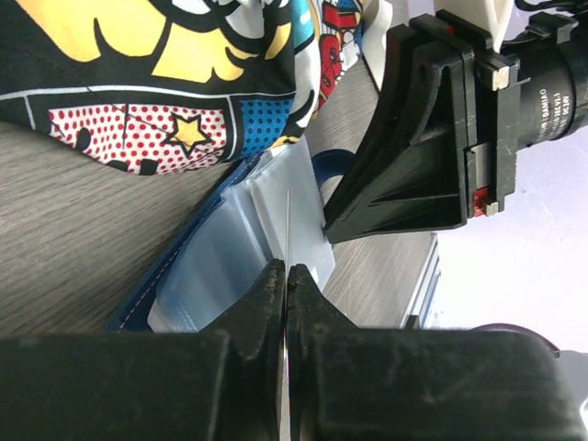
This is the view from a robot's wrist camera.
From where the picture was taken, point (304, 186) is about 22.2cm away.
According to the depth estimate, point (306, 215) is 22.4cm from the camera.
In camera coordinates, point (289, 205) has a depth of 21.1cm.
